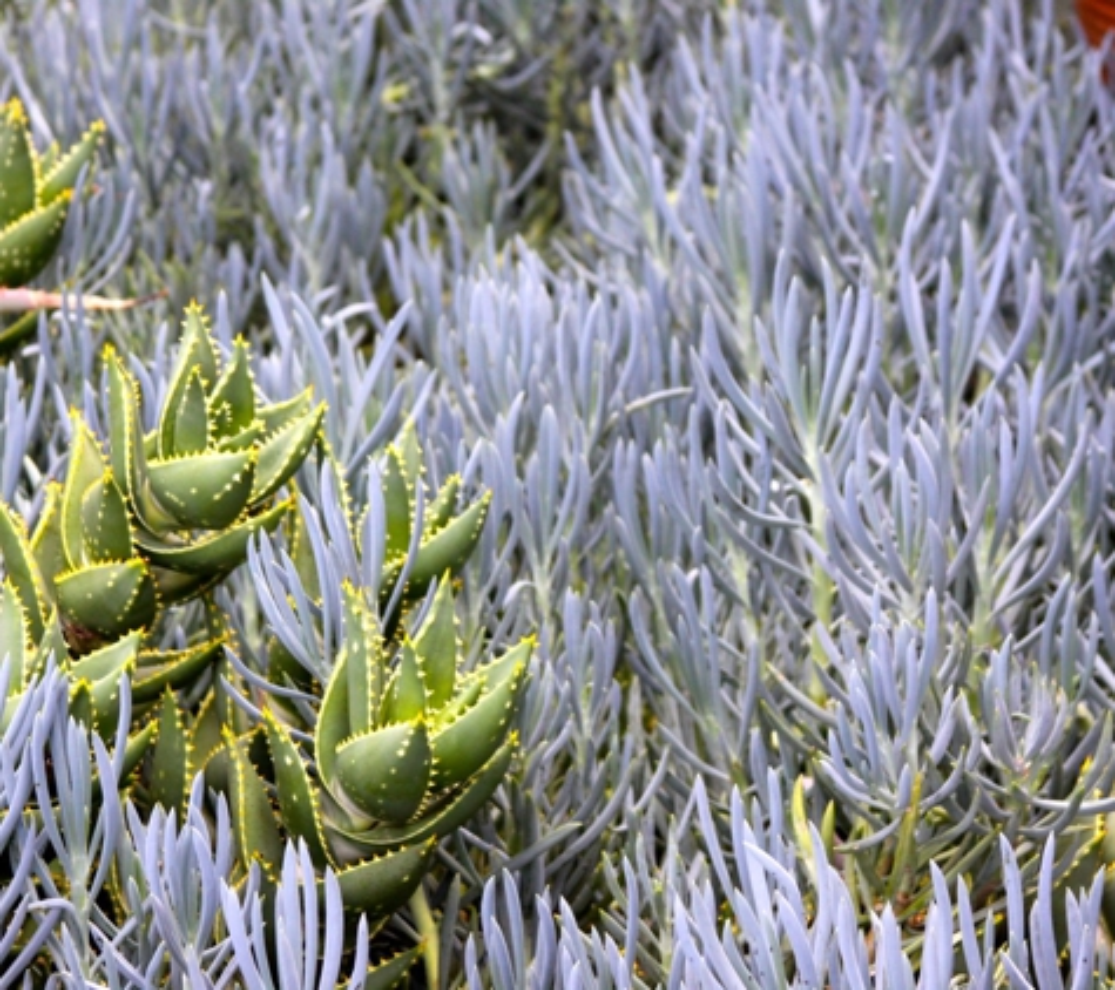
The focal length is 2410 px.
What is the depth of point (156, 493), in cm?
101.4
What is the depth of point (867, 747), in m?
1.050
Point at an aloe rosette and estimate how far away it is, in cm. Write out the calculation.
Pixel: (379, 756)
Endpoints: (266, 869), (526, 639)
Size in pixels = sqrt((526 - 266)^2 + (869 - 639)^2) = 347 px
Physical size ≈ 14.0 cm
Depth = focal length * physical size / size in pixels = 2410 * 14.0 / 347 = 97.2 cm
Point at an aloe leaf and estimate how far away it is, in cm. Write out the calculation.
Pixel: (444, 810)
Endpoints: (357, 848), (517, 742)
Size in pixels = sqrt((517 - 357)^2 + (848 - 742)^2) = 192 px
Physical size ≈ 7.7 cm
Depth = focal length * physical size / size in pixels = 2410 * 7.7 / 192 = 96.7 cm
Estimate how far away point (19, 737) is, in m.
0.954
